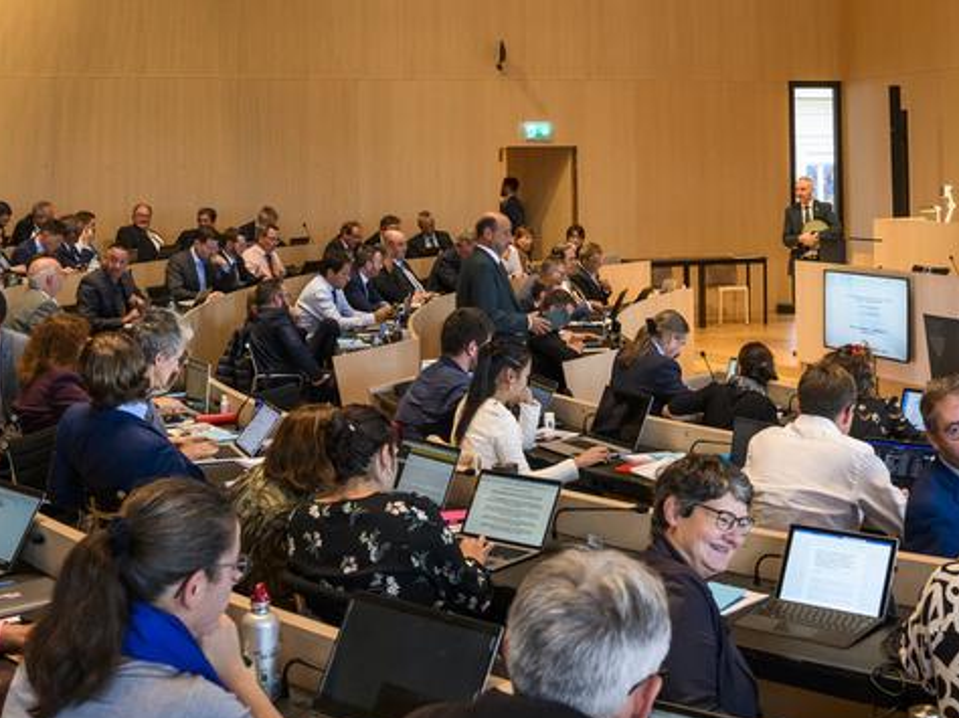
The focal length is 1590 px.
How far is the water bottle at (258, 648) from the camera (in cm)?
344.3
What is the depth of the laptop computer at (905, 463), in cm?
581.2
